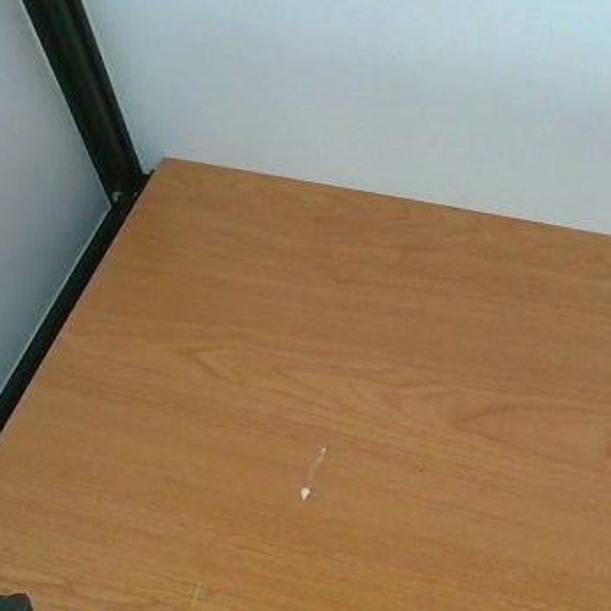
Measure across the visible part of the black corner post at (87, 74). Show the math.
Actual size ≈ 3.8 cm
Endpoints: (60, 86), (104, 68)
Size in pixels = √((104 − 60)² + (86 − 68)²) = 48 px
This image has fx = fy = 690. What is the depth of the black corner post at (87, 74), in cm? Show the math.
Depth = focal length × actual size ÷ size in pixels = 690 × 3.8 ÷ 48 = 54.6 cm
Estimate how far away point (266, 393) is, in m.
0.50
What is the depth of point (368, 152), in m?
0.56
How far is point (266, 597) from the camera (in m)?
0.42
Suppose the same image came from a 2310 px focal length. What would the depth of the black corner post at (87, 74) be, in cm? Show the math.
Depth = focal length × actual size ÷ size in pixels = 2310 × 3.8 ÷ 48 = 182.9 cm
